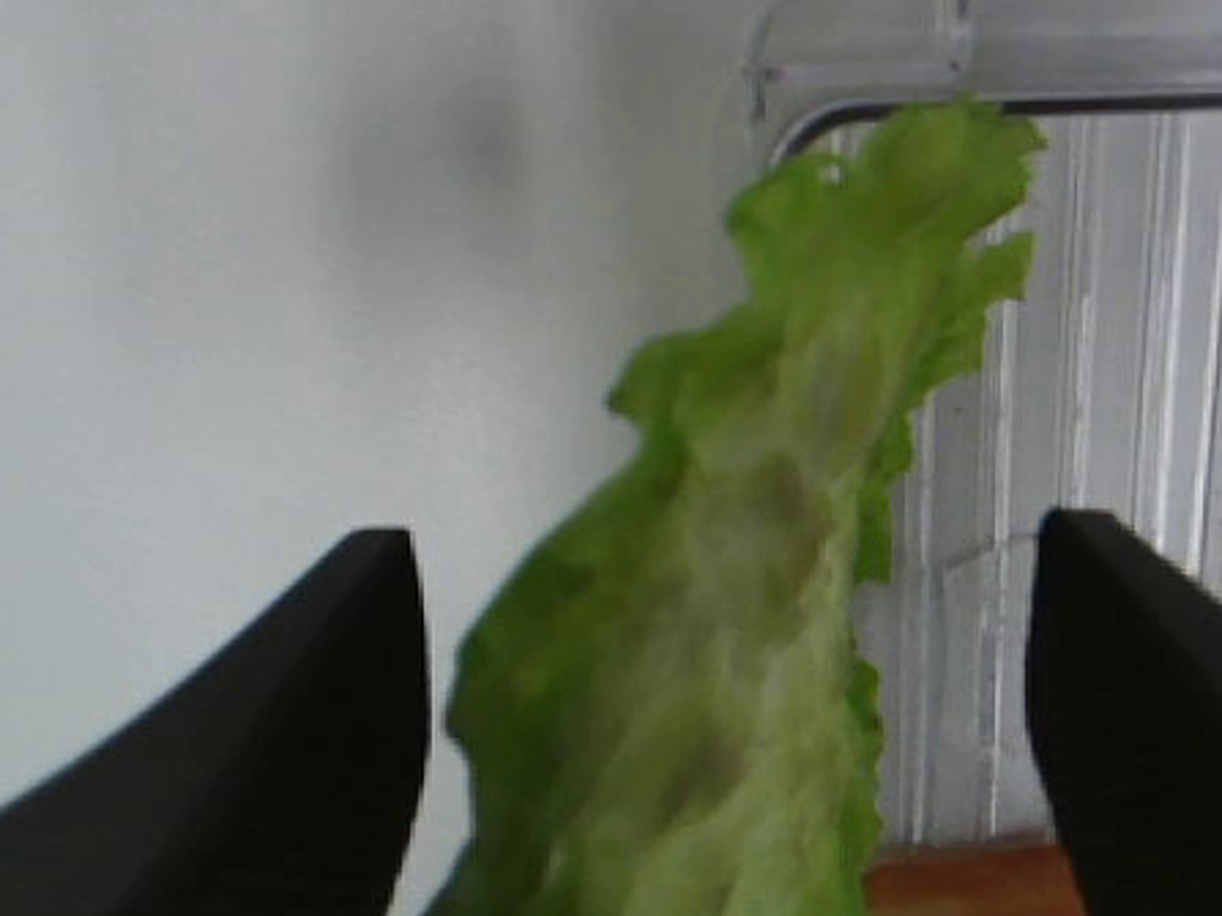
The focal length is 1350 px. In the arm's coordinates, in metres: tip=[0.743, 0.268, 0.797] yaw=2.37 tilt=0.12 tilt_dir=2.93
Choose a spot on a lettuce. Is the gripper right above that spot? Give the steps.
Lettuce: pixel (662, 715)
Going straight down, the gripper lands at: (716, 615)
Offset right in the picture ~ -0.006 m
Offset up in the picture ~ 0.000 m
Picture right, in the arm's axes = (cos(yaw), sin(yaw)) = (cos(2.37), sin(2.37)) = (-0.717, 0.697)
Picture up, in the arm's axes = (-sin(yaw), cos(yaw)) = (-0.697, -0.717)
Move = offset right * picture right + offset up * picture up = -0.006 * (-0.717, 0.697) + 0.000 * (-0.697, -0.717) = (0.004, -0.004) m
Goal = tip + move = (0.743, 0.268) + (0.004, -0.004) = (0.747, 0.264) m
Length of the move = sqrt(0.004**2 + (-0.004)**2) = 0.006 m
Lined up (within 0.02 m)? 0.006 < 0.02, so yes
